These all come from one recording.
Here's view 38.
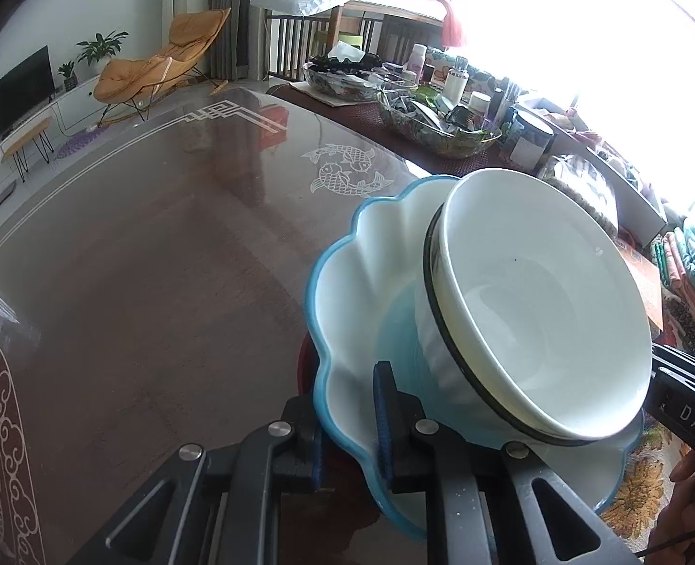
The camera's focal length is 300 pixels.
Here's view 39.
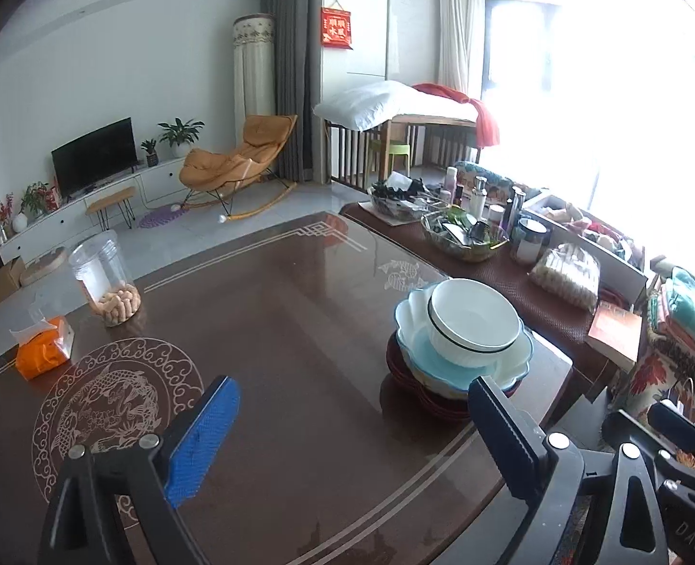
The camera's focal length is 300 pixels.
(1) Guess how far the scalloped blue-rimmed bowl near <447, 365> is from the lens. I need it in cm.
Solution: 29.8
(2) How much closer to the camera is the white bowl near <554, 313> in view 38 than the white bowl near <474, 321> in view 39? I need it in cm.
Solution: 19.5
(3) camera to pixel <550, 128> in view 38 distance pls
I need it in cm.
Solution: 44.3
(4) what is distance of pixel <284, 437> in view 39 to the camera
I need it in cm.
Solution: 30.4
